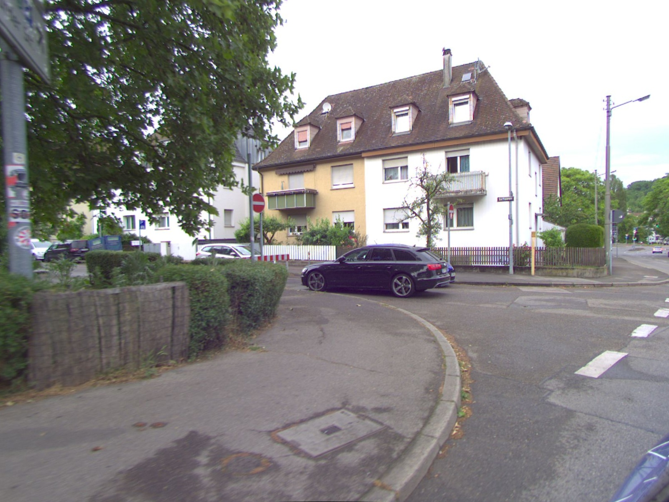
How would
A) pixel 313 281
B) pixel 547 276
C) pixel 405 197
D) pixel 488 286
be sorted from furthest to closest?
pixel 405 197 → pixel 547 276 → pixel 488 286 → pixel 313 281

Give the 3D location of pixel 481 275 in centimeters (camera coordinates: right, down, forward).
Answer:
(605, 95, 1725)

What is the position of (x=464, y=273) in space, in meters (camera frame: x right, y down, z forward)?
(5.53, 0.91, 17.80)

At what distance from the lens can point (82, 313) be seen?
3.90 meters

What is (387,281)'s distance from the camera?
40.0 feet

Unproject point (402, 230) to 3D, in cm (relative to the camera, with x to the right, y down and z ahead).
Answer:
(400, -117, 2451)

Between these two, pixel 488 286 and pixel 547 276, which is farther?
pixel 547 276

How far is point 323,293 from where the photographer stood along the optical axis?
1126cm

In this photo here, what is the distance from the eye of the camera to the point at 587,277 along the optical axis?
640 inches

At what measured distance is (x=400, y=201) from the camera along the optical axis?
24.6m

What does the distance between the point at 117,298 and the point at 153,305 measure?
1.15 feet

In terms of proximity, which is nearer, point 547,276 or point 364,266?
point 364,266

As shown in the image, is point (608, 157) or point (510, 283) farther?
point (608, 157)

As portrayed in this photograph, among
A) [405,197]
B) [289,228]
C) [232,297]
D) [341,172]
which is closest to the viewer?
[232,297]

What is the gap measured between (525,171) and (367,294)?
1325cm

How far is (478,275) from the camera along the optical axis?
16.9m

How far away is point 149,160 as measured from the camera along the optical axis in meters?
8.40

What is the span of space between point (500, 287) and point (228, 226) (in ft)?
80.7

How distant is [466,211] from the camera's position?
75.6 ft

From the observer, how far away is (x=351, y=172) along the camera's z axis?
26.3m

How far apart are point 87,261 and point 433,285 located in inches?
449

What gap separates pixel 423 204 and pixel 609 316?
15665mm

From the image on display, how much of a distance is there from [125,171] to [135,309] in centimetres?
497
